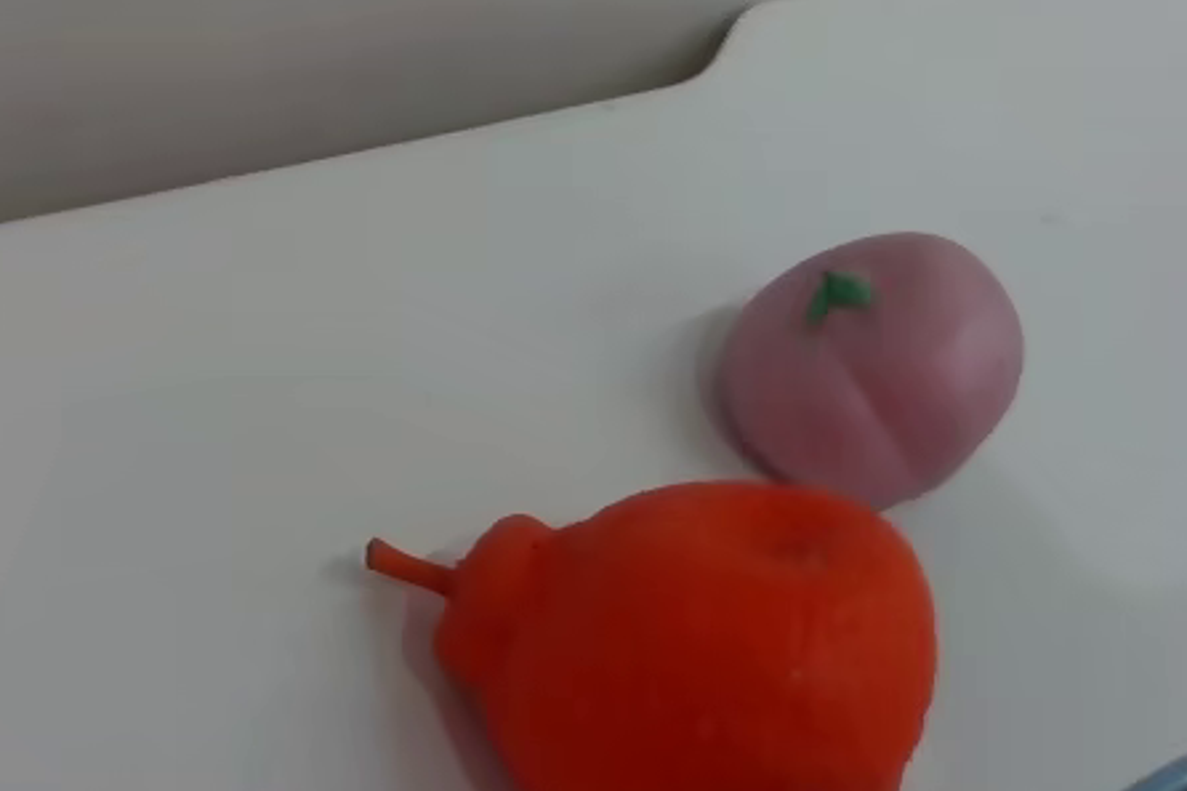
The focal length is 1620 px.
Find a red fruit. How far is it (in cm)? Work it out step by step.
Pixel: (695, 664)
Edge pixels: (497, 744), (934, 663)
Size in the image = sqrt((934 - 497)**2 + (744 - 663)**2) = 444 px
Real size ~ 7.5 cm
Distance = focal length * real size / size in the image = 1620 * 7.5 / 444 = 27.4 cm
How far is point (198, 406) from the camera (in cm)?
33.8
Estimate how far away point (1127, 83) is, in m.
0.537
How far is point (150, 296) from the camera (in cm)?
35.0
